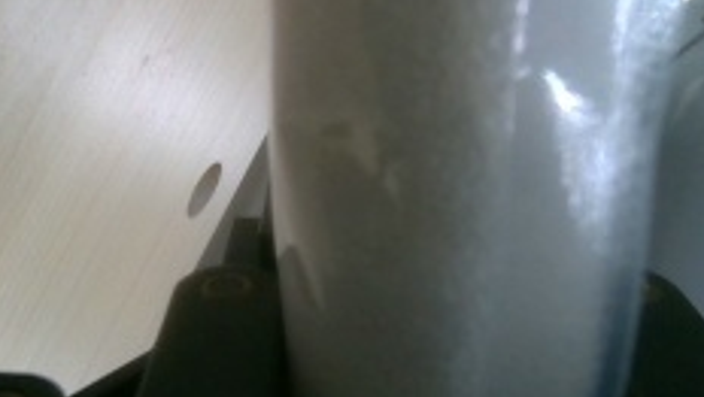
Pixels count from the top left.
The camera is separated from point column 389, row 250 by 0.06 m.
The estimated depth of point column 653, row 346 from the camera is 0.07 m.
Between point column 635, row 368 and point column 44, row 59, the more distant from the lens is point column 44, row 59.
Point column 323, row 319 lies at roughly 0.07 m from the camera.
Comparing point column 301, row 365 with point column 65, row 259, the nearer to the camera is point column 301, row 365.
